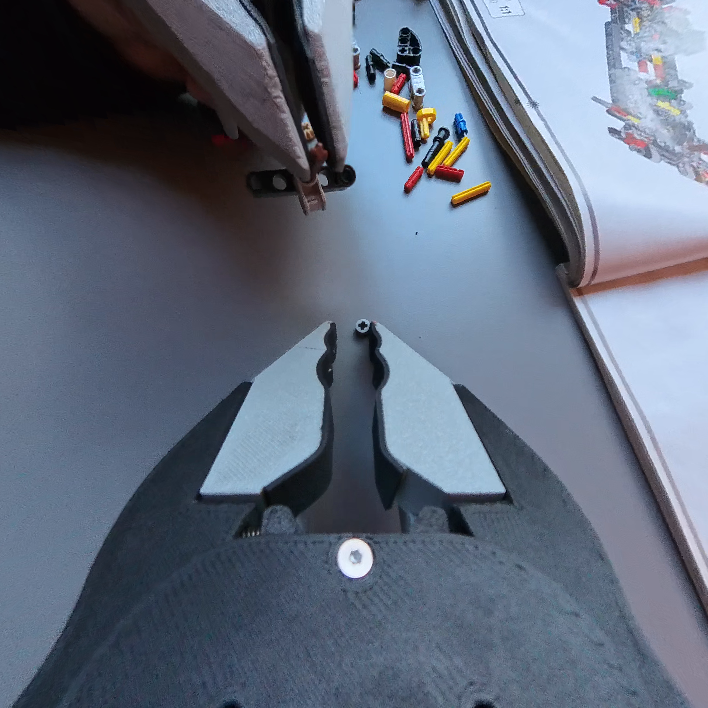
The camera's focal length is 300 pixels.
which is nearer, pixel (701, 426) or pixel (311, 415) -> pixel (311, 415)
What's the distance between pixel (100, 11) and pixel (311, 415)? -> 19.6 centimetres
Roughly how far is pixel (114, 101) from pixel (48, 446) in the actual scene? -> 20.8 centimetres
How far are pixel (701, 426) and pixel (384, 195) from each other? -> 19.1 centimetres
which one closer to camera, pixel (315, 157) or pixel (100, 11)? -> pixel (315, 157)
